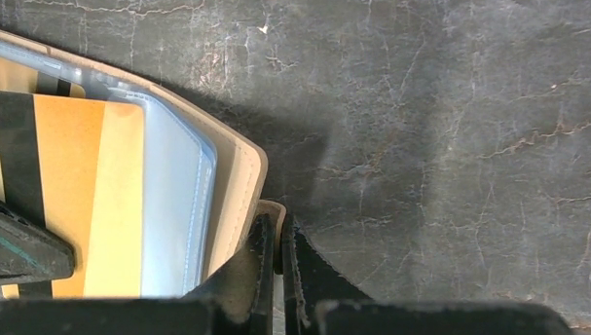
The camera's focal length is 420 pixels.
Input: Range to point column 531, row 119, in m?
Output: 0.132m.
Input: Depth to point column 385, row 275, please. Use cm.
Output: 15.1cm.
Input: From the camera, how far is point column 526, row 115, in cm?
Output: 13.2cm.
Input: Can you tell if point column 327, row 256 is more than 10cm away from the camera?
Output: Yep.
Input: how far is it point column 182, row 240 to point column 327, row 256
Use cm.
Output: 5.2cm.
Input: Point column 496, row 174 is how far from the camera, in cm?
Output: 13.8cm.
